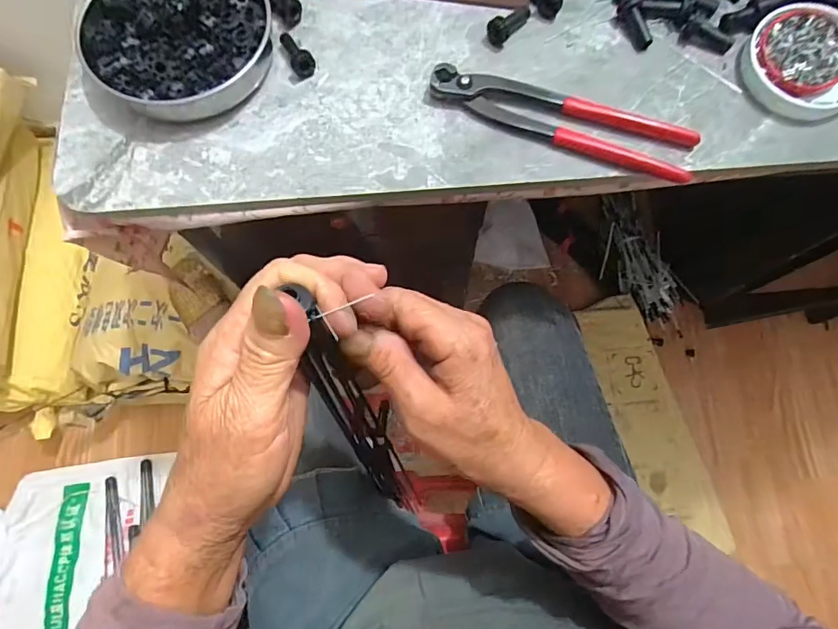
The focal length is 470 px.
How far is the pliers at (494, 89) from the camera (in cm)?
35.0
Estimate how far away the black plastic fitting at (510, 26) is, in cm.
37.4
